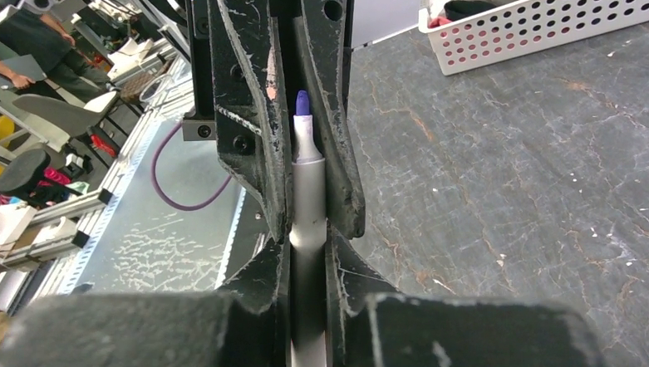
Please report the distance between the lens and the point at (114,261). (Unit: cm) 61.2 centimeters
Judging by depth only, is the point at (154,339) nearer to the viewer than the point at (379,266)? yes
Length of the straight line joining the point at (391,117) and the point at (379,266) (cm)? 23.4 centimeters
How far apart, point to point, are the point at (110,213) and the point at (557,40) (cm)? 81.8 centimeters
